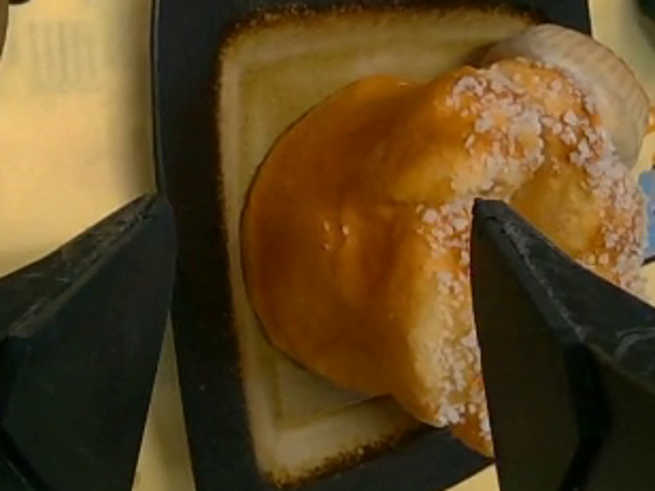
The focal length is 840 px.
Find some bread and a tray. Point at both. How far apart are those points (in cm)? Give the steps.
Bread: at (358, 205), depth: about 23.4 cm
Tray: at (303, 464), depth: about 27.9 cm
Gap in the image plane: about 9.3 cm
Depth gap = 27.9 - 23.4 = 4.5 cm
Total distance = sqrt(gap in the image plane^2 + depth gap^2) = sqrt(9.3^2 + 4.5^2) = 10.3 cm
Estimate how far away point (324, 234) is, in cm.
23.8
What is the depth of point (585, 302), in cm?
9.5
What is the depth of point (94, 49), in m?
0.249
